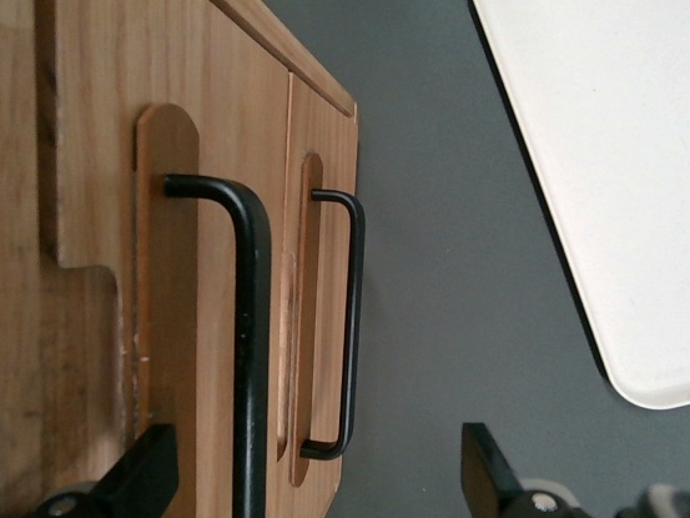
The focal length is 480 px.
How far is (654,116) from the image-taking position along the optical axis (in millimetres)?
357

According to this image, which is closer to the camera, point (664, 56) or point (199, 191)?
point (199, 191)

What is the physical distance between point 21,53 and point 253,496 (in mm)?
135

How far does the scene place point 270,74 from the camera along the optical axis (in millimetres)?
228

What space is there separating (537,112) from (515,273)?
0.128 meters

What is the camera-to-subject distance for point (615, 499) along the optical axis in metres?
0.389

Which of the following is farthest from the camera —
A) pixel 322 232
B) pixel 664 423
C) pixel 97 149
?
pixel 664 423

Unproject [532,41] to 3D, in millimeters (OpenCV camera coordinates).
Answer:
(145, -168, 372)

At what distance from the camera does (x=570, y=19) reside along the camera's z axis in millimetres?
365

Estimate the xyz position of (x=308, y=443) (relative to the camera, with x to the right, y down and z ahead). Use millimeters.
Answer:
(-23, 118, 305)

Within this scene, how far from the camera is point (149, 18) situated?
14.1 cm

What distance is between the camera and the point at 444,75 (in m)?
0.392

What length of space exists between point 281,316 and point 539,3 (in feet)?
1.025

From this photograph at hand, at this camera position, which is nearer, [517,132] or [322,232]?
[322,232]

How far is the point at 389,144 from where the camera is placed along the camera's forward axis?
1.343 feet

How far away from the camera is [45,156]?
0.362ft

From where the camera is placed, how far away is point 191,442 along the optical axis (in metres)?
0.169

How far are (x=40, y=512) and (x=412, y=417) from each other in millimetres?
366

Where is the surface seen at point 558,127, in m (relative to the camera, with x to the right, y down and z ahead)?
(0.166, -0.102, 0.373)

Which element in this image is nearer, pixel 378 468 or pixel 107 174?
pixel 107 174

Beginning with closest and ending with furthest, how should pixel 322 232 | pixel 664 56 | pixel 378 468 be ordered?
pixel 322 232 → pixel 664 56 → pixel 378 468

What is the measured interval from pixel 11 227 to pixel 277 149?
15.4 centimetres

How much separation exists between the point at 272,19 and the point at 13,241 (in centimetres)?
16.6
